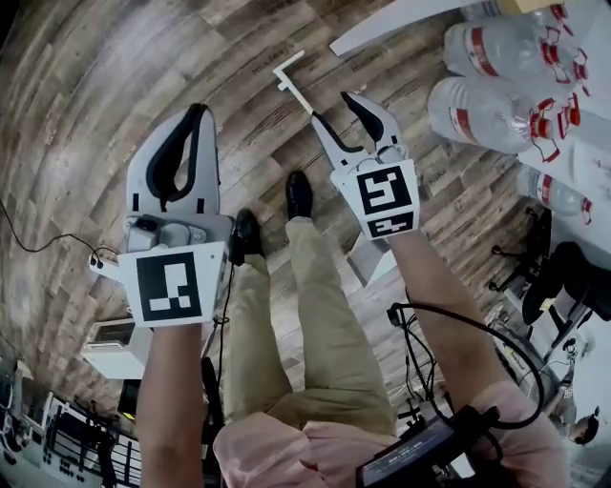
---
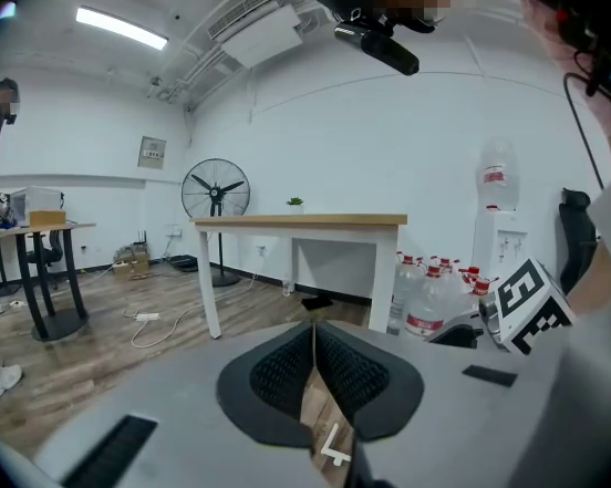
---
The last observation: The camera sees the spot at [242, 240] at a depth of 2.0 metres.
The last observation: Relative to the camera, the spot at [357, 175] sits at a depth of 1.3 metres.
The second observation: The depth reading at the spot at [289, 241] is 1.6 metres.
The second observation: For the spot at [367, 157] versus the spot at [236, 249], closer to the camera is the spot at [367, 157].
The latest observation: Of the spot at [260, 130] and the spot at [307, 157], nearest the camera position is the spot at [307, 157].
